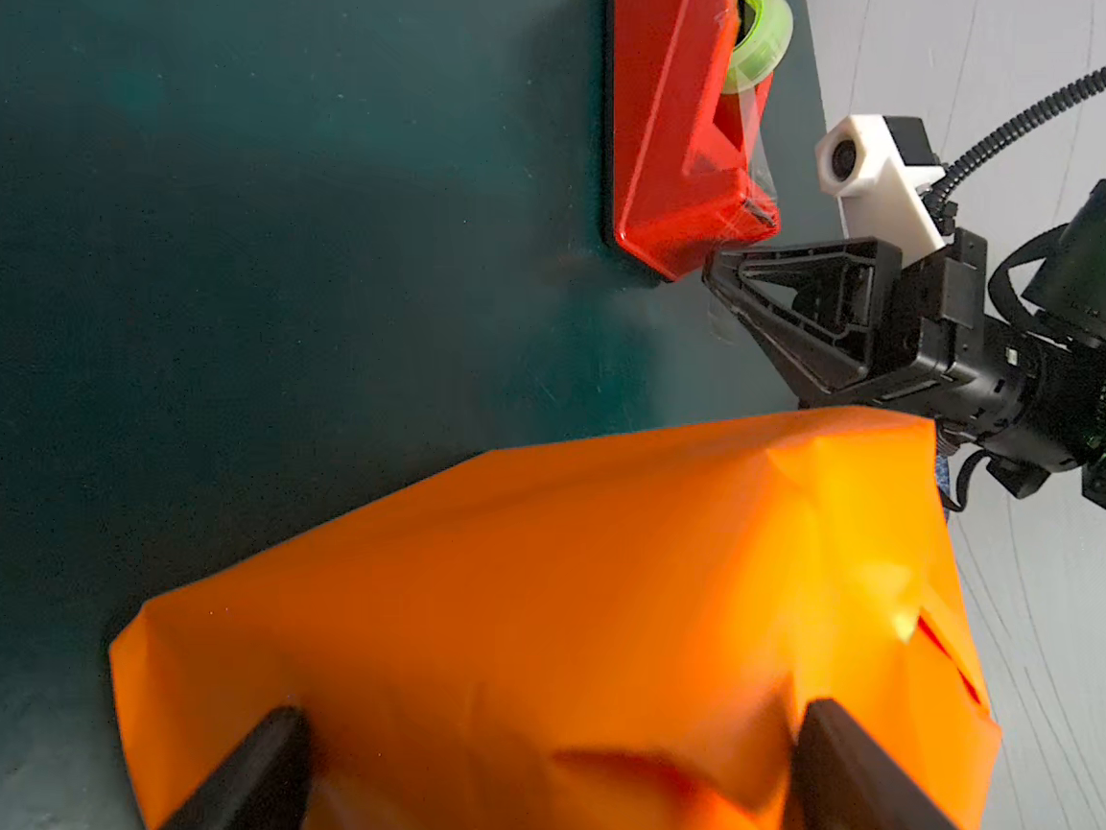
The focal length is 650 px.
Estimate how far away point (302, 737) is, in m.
0.092
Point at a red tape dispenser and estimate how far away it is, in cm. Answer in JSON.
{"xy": [700, 11], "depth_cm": 29.7}
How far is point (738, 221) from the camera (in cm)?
28.9
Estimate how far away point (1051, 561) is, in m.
0.560
